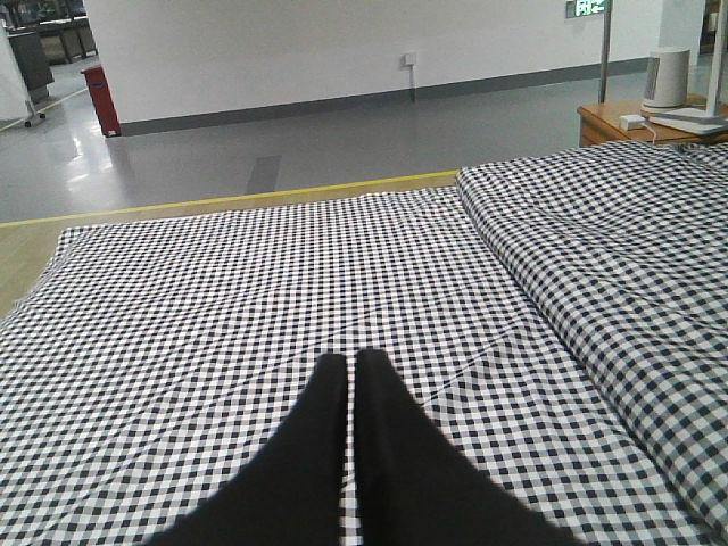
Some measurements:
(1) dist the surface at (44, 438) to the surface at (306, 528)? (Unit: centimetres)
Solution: Around 88.2 centimetres.
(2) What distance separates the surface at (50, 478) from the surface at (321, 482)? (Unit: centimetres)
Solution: Around 80.0 centimetres.
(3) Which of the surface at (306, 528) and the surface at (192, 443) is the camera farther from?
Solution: The surface at (192, 443).
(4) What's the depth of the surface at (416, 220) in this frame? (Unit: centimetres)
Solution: Around 130.4 centimetres.
